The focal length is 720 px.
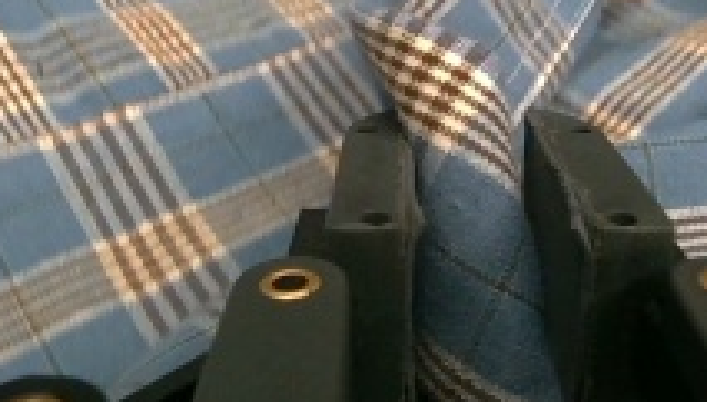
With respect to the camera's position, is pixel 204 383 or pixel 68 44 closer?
pixel 204 383

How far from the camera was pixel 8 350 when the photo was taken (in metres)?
0.113

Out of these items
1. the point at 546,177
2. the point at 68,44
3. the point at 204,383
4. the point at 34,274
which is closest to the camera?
the point at 204,383

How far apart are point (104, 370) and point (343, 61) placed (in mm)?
74

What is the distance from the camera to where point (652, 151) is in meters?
0.127

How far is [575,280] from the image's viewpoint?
0.078 m

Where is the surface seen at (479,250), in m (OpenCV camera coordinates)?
(0.016, 0.006, 0.093)

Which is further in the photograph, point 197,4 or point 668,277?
point 197,4

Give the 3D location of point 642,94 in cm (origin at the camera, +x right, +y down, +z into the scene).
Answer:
(5.9, -2.2, 14.2)

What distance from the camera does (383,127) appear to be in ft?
0.352

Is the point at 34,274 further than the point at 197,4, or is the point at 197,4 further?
the point at 197,4

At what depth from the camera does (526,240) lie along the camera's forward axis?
0.307 ft

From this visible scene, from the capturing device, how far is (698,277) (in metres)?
0.070

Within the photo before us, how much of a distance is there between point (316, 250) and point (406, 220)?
0.034 feet

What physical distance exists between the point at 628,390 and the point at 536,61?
2.96 inches

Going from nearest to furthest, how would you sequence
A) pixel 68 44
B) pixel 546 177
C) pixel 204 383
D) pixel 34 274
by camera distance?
pixel 204 383 < pixel 546 177 < pixel 34 274 < pixel 68 44

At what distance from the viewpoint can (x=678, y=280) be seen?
0.069 meters

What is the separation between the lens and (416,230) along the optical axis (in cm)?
8.6

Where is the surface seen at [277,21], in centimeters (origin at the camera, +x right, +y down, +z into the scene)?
(-1.7, -4.0, 15.8)

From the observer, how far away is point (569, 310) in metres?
0.080

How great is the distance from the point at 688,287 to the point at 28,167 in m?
0.106

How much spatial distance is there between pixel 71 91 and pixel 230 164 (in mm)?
33
